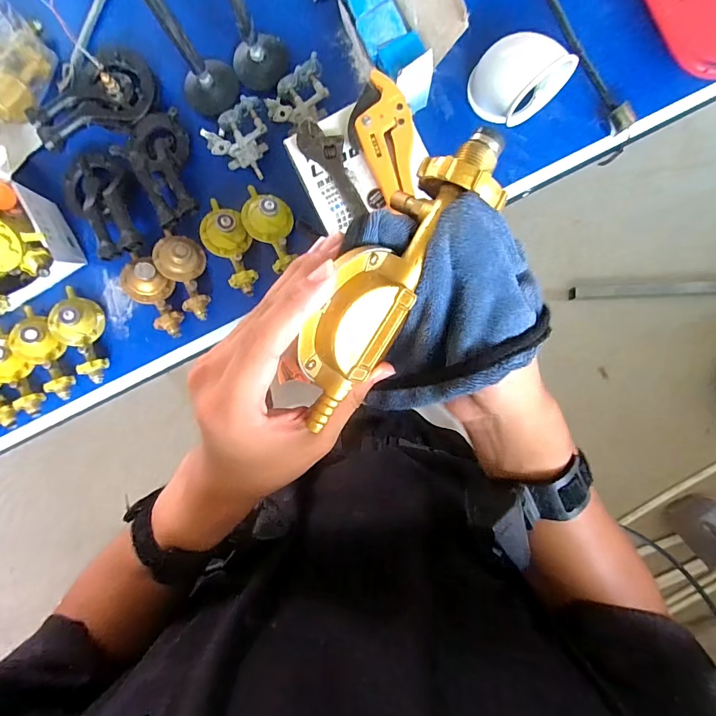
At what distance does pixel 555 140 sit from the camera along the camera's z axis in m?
0.674

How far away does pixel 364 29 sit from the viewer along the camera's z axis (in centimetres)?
60.5

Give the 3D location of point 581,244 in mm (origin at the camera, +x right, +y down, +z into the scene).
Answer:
(817, -416, 1446)

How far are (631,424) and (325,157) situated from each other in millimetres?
1428

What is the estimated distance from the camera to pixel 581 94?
2.142 feet

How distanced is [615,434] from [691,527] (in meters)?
0.391

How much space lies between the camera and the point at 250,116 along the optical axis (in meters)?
0.668

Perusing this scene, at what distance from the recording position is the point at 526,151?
2.227 feet

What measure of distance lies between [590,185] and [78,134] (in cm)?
152.1

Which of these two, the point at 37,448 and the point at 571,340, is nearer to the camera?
the point at 571,340

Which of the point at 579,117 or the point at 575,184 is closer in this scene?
the point at 579,117

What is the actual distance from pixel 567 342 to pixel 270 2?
1.334m

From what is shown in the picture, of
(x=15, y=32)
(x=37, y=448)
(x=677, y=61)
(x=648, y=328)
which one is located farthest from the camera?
(x=37, y=448)

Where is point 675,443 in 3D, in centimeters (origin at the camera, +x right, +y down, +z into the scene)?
(112.9, 30.3, 140.4)

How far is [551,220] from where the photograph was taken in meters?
1.482

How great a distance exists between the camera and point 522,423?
247 mm

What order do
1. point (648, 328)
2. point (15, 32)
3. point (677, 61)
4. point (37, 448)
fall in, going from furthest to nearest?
point (37, 448), point (648, 328), point (15, 32), point (677, 61)

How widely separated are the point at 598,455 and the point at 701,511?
0.364 metres

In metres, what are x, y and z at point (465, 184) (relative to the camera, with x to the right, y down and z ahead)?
(0.051, -0.082, 0.187)

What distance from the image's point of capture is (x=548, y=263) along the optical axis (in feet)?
4.884

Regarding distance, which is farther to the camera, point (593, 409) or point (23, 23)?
point (593, 409)

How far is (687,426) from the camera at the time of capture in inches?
55.64

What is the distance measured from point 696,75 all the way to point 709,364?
1.131 meters
